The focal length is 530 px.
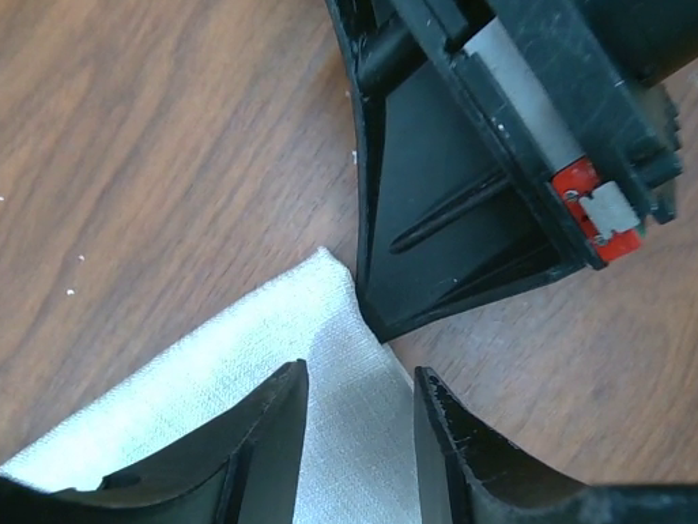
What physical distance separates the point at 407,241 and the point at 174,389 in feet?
0.287

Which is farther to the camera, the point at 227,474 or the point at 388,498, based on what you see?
the point at 388,498

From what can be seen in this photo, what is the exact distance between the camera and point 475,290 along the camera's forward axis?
0.133 meters

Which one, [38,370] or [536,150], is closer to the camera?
[536,150]

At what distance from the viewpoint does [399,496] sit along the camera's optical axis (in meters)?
0.169

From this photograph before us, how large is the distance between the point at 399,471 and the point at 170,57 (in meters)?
0.155

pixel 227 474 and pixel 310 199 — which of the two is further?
pixel 310 199

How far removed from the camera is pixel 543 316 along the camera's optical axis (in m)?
0.175

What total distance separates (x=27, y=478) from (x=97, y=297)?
2.37 inches

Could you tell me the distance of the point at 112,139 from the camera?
0.181 meters

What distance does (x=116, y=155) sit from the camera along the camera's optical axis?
18.0 cm

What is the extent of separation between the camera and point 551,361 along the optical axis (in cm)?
17.4

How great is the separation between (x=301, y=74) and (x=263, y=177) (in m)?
0.036

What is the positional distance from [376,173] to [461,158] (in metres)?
0.024

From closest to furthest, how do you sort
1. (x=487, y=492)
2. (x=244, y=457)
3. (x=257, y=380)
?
1. (x=487, y=492)
2. (x=244, y=457)
3. (x=257, y=380)

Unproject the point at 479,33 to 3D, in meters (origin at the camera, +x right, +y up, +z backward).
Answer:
(0.023, 0.040, -0.093)

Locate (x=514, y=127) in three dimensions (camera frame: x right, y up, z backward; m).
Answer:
(0.030, 0.024, -0.094)

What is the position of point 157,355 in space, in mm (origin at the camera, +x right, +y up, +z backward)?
(-62, -31, -176)

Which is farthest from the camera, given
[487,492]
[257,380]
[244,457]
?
[257,380]

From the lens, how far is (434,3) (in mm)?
100

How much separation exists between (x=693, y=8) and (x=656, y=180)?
0.091 ft

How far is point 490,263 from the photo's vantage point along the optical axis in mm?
131

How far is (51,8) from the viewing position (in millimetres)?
182
